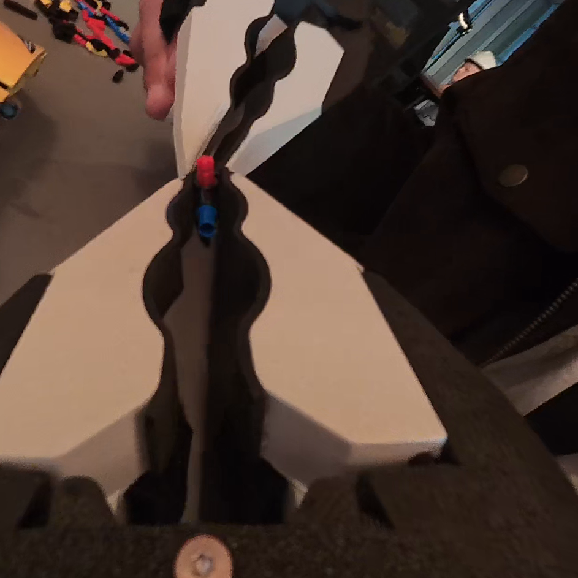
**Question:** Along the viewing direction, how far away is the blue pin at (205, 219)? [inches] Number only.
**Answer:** 5.1

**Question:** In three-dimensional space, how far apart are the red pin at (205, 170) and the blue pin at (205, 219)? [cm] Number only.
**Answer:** 1.4

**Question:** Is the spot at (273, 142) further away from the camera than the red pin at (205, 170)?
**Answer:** yep

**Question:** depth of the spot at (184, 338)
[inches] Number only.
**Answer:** 9.3

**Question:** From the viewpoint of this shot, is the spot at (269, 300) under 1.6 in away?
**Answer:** nope

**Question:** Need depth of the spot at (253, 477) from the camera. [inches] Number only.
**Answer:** 7.7

